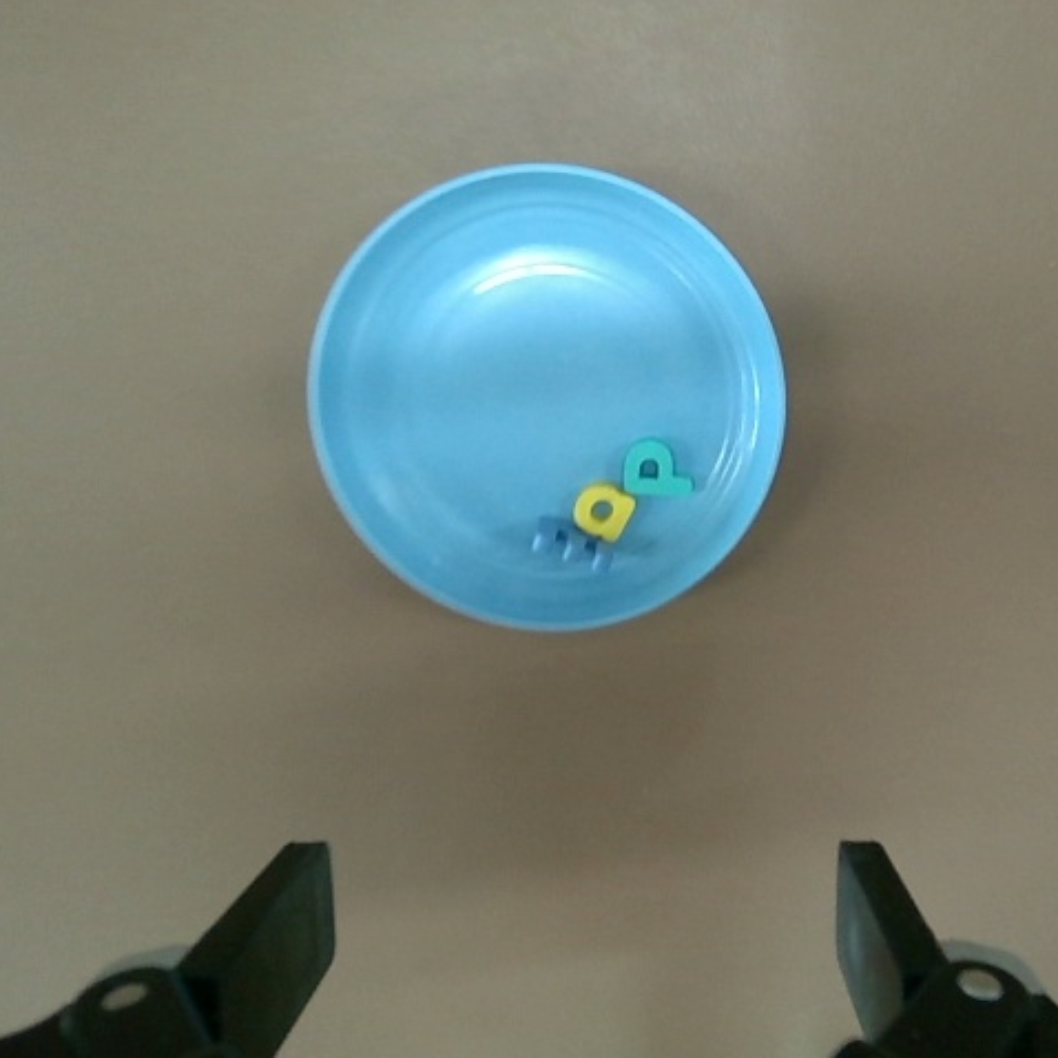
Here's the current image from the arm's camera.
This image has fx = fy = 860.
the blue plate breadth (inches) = 7.7
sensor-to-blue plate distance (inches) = 14.3
